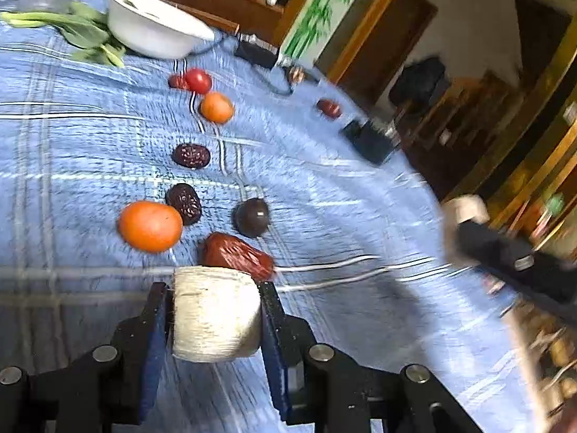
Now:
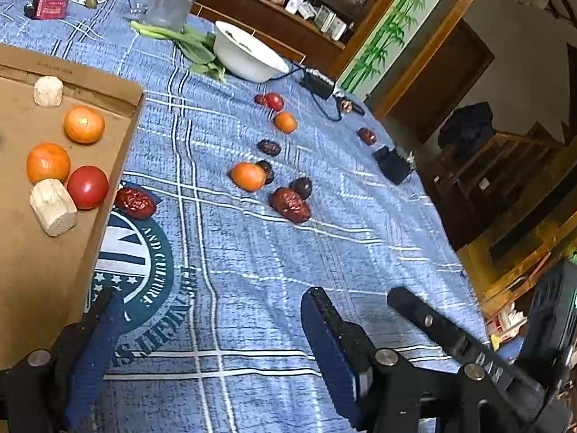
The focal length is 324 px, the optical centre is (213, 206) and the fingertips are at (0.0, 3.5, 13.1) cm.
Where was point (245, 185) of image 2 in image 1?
[148, 245]
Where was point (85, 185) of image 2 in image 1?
out of view
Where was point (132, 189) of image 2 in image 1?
out of view
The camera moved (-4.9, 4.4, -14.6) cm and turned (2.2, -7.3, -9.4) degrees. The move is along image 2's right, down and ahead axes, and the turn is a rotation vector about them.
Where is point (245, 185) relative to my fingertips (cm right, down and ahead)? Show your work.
In image 1: (148, 245)
Lens distortion: small
Corrected for the turn = (148, 245) rotated by (-2.2, 7.3, 9.4) degrees = (183, 249)
Disparity in y = 249 - 185 = 64 px
Pixels from centre = 249 - 206 = 43 px
Depth = (focal length · move down - pixels from centre · move ahead) / disparity = (324 · 4.4 - 43 · (-14.6)) / 64 = (1425.6 - (-627.8)) / 64 = 2053.4 / 64 = 32.1 cm
Right of the camera = (x - centre x) · depth / focal length = (245 - 213) · 32.1 / 324 = 3.2 cm
Down from the camera = (y - centre y) · depth / focal length = (185 - 206) · 32.1 / 324 = -2.1 cm
From the fingertips = (right, down, depth) - fingertips = (3.2, -2.1, 32.1) - (0.0, 3.5, 13.1) = (3.2, -5.6, 19.0) cm
If I closed now, would that point be between the fingertips? no
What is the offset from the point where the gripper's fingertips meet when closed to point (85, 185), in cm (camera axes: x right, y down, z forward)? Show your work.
In image 1: out of view, so can't triangulate
Estimated depth ≈ 21.0 cm
Right of the camera ≈ -8.8 cm
Down from the camera ≈ -1.4 cm
From the fingertips = (right, down, depth) - fingertips = (-8.8, -1.4, 21.0) - (0.0, 3.5, 13.1) = (-8.8, -4.9, 7.9) cm
If I closed now, would that point be between the fingertips? no
